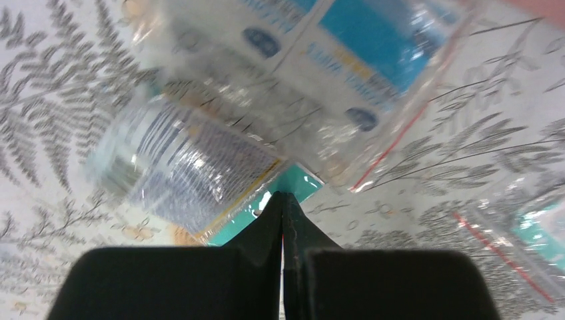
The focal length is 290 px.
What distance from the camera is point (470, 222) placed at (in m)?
0.15

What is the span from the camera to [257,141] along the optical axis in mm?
138

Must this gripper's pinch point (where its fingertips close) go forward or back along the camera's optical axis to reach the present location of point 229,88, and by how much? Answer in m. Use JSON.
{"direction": "back", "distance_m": 0.023}

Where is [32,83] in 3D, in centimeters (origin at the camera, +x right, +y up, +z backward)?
(-11.9, 3.8, -13.4)

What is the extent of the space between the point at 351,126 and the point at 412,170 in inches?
1.50

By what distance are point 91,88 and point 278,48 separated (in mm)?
90

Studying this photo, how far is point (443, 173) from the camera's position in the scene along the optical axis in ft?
0.45

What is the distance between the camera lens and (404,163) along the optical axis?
5.36 inches

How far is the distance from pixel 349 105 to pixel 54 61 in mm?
133

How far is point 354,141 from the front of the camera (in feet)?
0.44

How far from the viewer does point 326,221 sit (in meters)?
0.16

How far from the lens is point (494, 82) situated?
0.380 feet

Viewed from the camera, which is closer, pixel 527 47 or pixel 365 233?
pixel 527 47

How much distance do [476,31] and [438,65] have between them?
0.055ft

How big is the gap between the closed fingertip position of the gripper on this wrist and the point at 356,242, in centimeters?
5.0

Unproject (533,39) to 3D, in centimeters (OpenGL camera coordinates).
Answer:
(9.3, 4.7, -10.7)

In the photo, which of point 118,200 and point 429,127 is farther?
point 118,200

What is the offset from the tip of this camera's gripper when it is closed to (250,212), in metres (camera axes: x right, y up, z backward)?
(-0.018, -0.007, -0.003)

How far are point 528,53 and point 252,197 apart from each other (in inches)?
5.15

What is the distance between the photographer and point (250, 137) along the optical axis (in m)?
0.14

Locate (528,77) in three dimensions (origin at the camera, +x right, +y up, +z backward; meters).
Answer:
(0.097, 0.034, -0.114)

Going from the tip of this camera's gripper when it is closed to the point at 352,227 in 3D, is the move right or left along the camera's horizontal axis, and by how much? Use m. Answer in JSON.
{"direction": "right", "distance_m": 0.037}

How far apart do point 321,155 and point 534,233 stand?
0.12 meters

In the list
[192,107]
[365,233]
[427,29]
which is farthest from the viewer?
[365,233]

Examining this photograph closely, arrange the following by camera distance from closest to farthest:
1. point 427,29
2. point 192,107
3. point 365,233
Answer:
point 427,29
point 192,107
point 365,233

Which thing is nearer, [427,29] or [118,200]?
[427,29]

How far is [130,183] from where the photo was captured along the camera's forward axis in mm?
154
